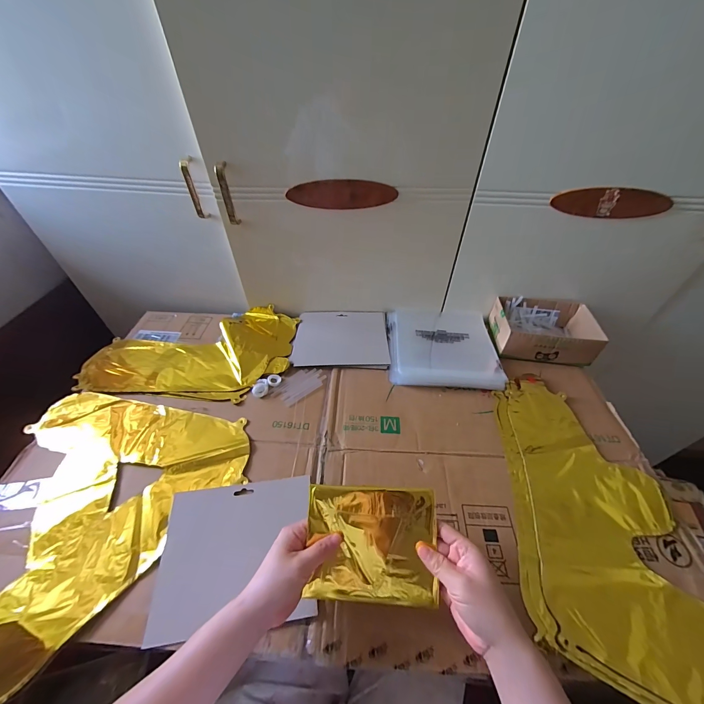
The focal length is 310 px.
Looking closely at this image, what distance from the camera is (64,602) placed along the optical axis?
36.7 cm

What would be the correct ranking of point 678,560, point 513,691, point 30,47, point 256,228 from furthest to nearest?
point 30,47, point 256,228, point 678,560, point 513,691

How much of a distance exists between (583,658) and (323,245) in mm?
744

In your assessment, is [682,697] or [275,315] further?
[275,315]

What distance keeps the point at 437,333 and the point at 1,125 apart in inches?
45.55

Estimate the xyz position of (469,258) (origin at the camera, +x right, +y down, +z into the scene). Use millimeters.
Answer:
(261, -208, 681)

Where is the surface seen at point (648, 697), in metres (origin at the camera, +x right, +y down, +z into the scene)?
(0.313, 0.365, 0.325)

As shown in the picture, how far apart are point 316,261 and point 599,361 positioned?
2.368 feet

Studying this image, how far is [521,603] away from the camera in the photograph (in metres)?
0.373

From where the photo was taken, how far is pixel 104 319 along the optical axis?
889mm

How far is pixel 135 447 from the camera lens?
49.8 centimetres

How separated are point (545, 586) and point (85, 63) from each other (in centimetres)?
162.7

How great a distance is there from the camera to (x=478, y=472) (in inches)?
18.83

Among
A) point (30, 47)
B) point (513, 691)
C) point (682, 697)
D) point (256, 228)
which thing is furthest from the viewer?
point (30, 47)

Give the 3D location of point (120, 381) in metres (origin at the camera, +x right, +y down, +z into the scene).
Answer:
(-0.475, 0.060, 0.631)

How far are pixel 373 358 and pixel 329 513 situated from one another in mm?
343

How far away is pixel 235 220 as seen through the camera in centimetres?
57.6

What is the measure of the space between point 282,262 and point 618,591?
75.3 cm

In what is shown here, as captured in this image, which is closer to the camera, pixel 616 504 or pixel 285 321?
pixel 616 504

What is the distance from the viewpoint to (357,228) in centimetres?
67.7

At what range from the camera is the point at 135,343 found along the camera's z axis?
0.683m

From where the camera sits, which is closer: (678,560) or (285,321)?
(678,560)

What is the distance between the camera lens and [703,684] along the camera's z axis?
330mm
